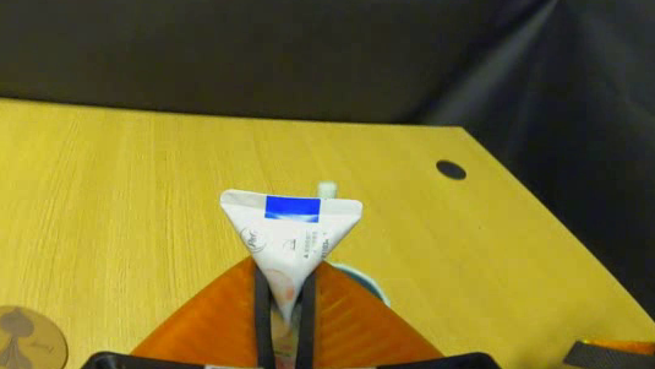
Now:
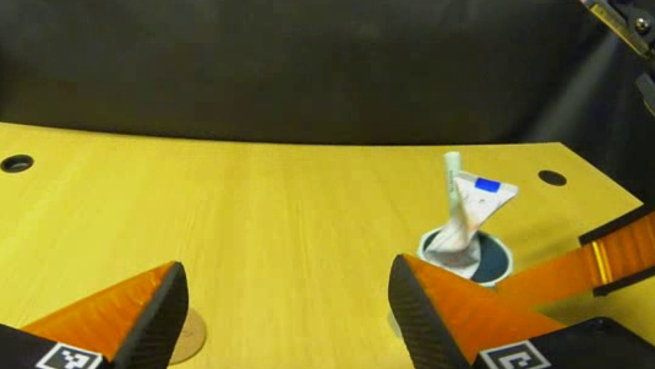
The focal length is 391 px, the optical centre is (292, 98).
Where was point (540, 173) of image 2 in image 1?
[438, 163]
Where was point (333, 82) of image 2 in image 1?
[217, 50]
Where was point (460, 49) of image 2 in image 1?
[365, 23]
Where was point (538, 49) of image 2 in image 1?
[451, 31]
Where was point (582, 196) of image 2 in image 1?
[480, 195]
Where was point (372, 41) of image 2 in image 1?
[266, 6]
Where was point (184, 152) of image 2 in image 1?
[51, 122]
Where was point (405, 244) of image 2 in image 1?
hidden
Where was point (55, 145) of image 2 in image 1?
out of view
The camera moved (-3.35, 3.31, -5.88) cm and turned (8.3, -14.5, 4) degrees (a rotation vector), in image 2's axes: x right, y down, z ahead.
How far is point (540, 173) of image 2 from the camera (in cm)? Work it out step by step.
Same point in image 1: (438, 163)
Lens distortion: too large to triangulate
Estimated depth ≈ 59.2 cm
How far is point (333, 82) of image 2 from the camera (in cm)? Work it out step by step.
Same point in image 1: (217, 50)
Lens distortion: too large to triangulate
Estimated depth ≈ 61.2 cm
